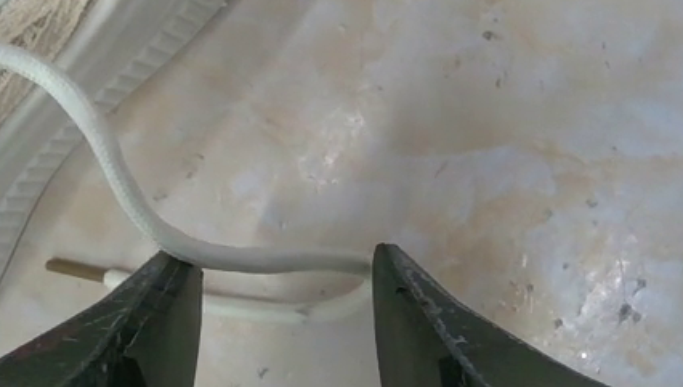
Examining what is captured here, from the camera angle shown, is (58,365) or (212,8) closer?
(58,365)

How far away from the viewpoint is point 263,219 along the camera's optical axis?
7.22 inches

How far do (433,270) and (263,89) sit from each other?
6.4 centimetres

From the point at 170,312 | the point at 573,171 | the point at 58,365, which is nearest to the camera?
the point at 58,365

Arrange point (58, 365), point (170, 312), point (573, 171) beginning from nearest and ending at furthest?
point (58, 365) < point (170, 312) < point (573, 171)

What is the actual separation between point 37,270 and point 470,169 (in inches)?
4.92

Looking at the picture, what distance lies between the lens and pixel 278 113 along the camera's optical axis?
0.18 meters

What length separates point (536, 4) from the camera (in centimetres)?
16.7

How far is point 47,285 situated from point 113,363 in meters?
0.13

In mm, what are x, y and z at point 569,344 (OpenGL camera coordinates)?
(55, -36, -173)

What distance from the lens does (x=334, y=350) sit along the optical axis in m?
0.18

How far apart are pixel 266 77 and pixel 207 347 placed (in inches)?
2.94

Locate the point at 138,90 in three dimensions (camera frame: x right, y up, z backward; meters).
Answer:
(-0.056, 0.028, -0.186)

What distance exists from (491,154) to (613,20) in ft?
0.14

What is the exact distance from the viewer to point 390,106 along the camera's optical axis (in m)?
0.17

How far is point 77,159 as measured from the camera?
19.1 cm

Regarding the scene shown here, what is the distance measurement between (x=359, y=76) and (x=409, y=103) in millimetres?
14

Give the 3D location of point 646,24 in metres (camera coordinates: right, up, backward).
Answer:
(0.071, 0.039, -0.164)

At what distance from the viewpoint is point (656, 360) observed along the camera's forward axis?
0.557 ft

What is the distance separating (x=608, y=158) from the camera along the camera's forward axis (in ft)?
0.55

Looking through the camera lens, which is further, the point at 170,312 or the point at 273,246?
the point at 273,246

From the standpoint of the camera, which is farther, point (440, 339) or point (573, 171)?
point (573, 171)

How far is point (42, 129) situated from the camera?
157 millimetres
